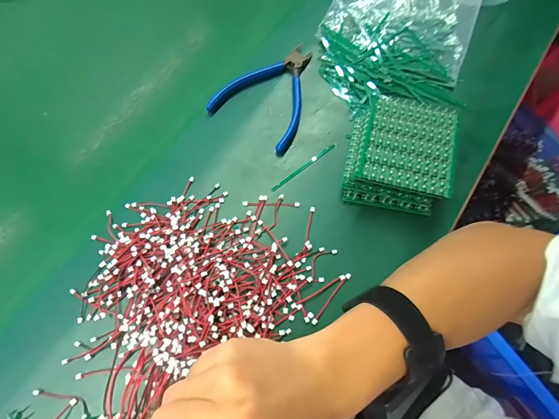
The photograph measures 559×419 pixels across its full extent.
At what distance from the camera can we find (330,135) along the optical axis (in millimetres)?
374

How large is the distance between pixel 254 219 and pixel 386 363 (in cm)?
17.8

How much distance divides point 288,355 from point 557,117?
58.02 inches

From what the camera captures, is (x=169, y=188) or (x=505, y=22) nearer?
(x=169, y=188)

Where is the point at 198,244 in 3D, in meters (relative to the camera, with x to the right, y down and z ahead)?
(-0.079, 0.034, 0.317)

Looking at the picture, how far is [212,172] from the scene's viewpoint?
1.152 feet

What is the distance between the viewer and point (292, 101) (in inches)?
15.36

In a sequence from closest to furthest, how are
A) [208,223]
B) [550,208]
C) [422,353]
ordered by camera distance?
[422,353], [208,223], [550,208]

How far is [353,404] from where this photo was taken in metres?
0.198

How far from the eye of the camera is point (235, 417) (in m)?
0.151

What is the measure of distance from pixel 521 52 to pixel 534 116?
0.539 m

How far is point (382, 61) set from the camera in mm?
401

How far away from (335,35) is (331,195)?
219 millimetres

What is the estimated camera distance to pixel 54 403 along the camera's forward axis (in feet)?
0.888

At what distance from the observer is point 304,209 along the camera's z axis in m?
0.339

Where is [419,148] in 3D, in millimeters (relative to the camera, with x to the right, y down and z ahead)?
(130, -57, 309)

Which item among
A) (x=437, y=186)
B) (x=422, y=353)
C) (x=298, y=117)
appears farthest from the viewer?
(x=298, y=117)

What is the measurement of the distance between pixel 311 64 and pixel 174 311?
32.8cm

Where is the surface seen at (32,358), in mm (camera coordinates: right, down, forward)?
(-215, 130, 277)

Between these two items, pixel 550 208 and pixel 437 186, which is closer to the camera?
pixel 437 186

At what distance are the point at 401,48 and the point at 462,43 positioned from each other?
0.265 feet

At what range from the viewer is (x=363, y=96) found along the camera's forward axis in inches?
15.19
